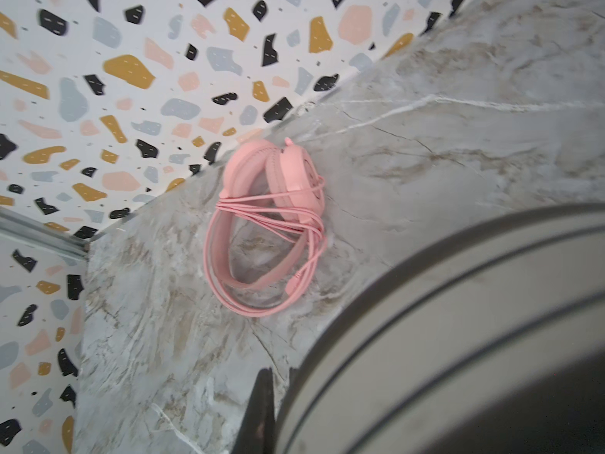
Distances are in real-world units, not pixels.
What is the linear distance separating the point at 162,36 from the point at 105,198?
32.0 centimetres

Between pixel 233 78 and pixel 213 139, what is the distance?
0.373ft

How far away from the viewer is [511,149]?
1.110 ft

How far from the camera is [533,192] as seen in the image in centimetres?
31.1

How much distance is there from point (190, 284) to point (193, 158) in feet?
0.80

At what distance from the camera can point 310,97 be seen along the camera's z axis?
508 mm

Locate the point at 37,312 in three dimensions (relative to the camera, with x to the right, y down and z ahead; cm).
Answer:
(-50.0, 14.9, 45.0)

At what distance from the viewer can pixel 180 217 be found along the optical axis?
47.9 centimetres

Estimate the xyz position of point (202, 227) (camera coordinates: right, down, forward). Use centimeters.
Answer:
(-17.9, 0.3, 44.9)

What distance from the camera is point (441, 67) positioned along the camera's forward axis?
1.386 ft

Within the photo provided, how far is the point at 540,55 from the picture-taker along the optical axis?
0.38 m

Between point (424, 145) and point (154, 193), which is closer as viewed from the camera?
point (424, 145)

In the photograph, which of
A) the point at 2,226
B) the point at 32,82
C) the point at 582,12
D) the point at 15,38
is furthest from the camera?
the point at 2,226

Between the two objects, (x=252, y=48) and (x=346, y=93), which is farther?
(x=346, y=93)

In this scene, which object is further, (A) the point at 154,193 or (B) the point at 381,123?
(A) the point at 154,193

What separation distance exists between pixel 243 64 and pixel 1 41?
29.6cm

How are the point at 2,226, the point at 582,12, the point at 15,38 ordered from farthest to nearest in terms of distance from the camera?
the point at 2,226 → the point at 582,12 → the point at 15,38

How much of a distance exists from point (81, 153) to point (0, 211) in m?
0.19

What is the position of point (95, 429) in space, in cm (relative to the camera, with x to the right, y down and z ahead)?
(-31.4, 28.5, 36.0)

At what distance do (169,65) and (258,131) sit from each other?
0.599 ft

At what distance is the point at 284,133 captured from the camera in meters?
0.48

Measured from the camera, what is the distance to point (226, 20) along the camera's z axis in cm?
37.2

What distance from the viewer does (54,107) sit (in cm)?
36.5
